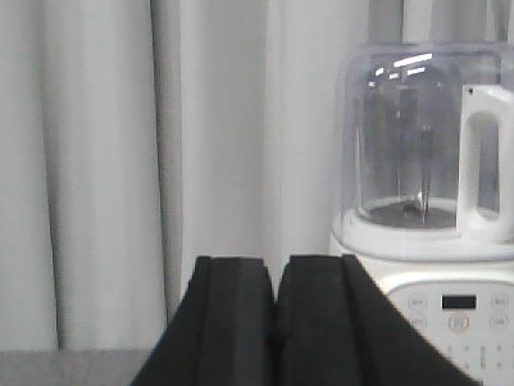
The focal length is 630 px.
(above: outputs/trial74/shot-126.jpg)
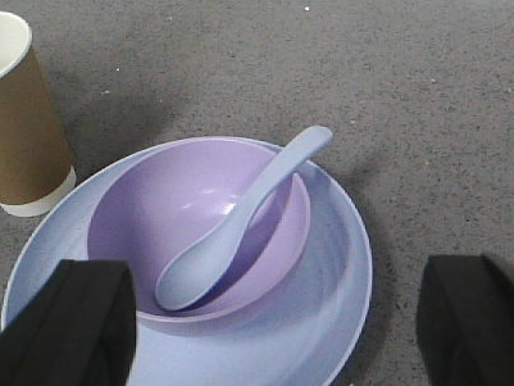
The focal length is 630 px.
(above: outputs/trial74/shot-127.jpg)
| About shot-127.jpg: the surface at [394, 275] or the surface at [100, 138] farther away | surface at [100, 138] |
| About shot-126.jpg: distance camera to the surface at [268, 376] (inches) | 3.2 |
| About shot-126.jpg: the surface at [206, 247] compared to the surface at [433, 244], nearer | surface at [433, 244] |
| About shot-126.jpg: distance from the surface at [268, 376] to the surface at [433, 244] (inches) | 21.5 |
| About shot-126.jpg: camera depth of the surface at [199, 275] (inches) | 4.2 |
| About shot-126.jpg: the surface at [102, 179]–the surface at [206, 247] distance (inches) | 5.8 |
